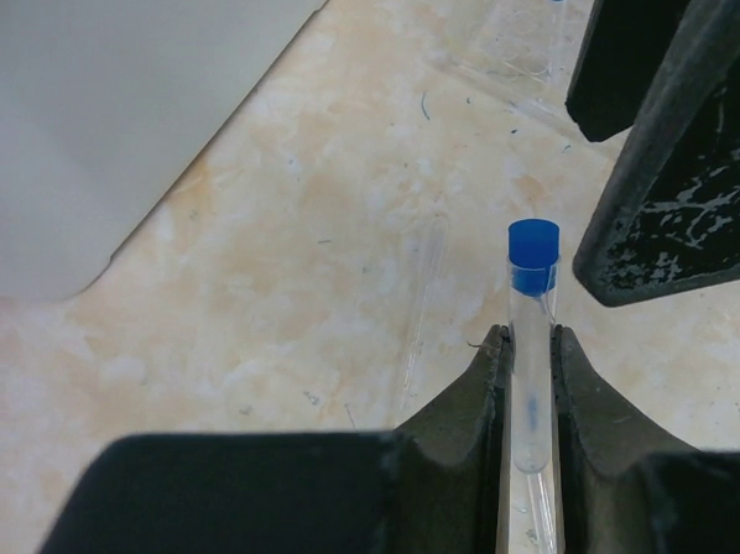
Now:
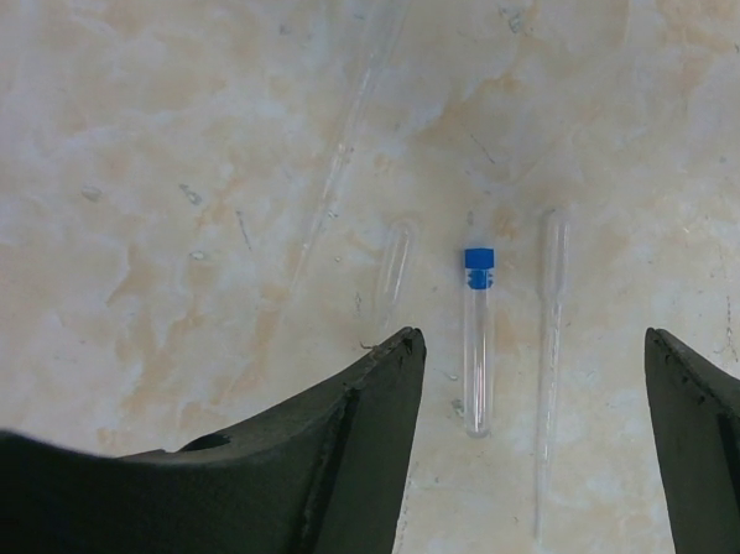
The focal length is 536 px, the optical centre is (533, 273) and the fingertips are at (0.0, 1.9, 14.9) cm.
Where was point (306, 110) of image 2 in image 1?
[386, 321]
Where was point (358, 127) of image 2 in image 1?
[424, 326]
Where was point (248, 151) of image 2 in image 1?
[349, 359]
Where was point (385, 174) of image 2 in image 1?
[447, 358]
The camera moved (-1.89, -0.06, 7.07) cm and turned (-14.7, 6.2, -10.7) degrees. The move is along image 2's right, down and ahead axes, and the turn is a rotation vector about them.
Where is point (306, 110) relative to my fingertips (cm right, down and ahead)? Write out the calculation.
Match in image 1: (386, 321)
Lens distortion: small
With the camera's turn undone = (386, 321) rotated by (14.7, -6.2, 10.7) degrees = (325, 147)
Disparity in y = 147 - 110 = 37 px
Pixels from centre = 147 - 273 = -126 px
Depth = (focal length × move down - pixels from centre × move ahead) / disparity = (536 × (-0.06) - (-126) × 7.07) / 37 = (-32.16 - (-890.82)) / 37 = 858.66 / 37 = 23.2 cm
Right of the camera = (x - centre x) × depth / focal length = (306 - 533) × 23.2 / 536 = -9.8 cm
Down from the camera = (y - centre y) × depth / focal length = (110 - 273) × 23.2 / 536 = -7.1 cm
Offset = (right, down, depth) - fingertips = (-9.8, -7.1, 23.2) - (0.0, 1.9, 14.9) = (-9.8, -9.0, 8.3) cm
Between the fingers? no
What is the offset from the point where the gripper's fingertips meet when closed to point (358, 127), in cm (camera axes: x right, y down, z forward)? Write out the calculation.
Match in image 1: (424, 326)
Lens distortion: small
With the camera's turn undone = (424, 326) rotated by (14.7, -6.2, 10.7) degrees = (365, 160)
Disparity in y = 160 - 127 = 33 px
Pixels from centre = 160 - 273 = -113 px
Depth = (focal length × move down - pixels from centre × move ahead) / disparity = (536 × (-0.06) - (-113) × 7.07) / 33 = (-32.16 - (-798.91)) / 33 = 766.75 / 33 = 23.2 cm
Right of the camera = (x - centre x) × depth / focal length = (358 - 533) × 23.2 / 536 = -7.6 cm
Down from the camera = (y - centre y) × depth / focal length = (127 - 273) × 23.2 / 536 = -6.3 cm
Offset = (right, down, depth) - fingertips = (-7.6, -6.3, 23.2) - (0.0, 1.9, 14.9) = (-7.6, -8.2, 8.3) cm
Between the fingers? no
